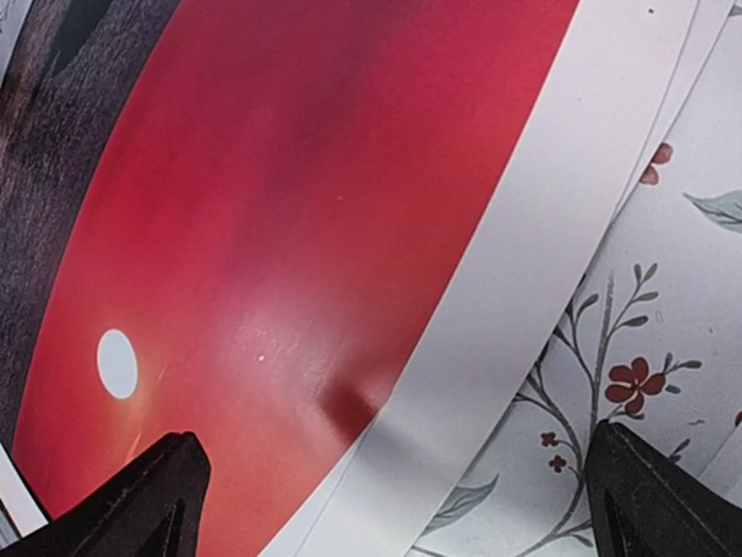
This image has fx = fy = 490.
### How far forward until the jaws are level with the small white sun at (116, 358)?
5.3 cm

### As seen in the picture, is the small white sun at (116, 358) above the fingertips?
Yes

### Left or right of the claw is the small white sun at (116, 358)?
Left

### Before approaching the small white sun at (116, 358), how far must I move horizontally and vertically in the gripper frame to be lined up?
9.7 cm left / 2.4 cm down

